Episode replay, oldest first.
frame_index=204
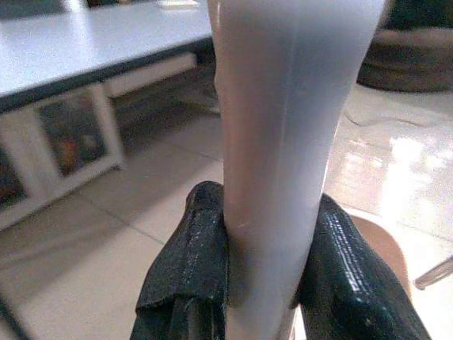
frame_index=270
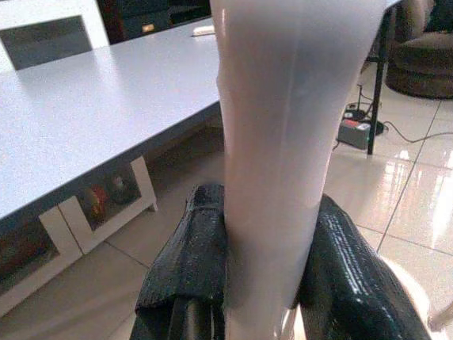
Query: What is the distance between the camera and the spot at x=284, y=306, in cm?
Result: 7.8 cm
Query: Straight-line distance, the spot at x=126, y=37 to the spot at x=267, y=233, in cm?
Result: 113.4 cm
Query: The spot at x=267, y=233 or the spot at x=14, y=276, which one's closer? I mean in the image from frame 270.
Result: the spot at x=267, y=233
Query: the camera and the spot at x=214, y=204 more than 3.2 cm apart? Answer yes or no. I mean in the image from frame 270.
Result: yes
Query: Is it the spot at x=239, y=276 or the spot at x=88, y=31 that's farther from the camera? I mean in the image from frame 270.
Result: the spot at x=88, y=31
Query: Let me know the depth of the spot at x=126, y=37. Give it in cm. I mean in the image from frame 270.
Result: 105.1 cm
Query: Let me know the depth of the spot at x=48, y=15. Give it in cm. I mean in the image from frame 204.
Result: 88.4 cm
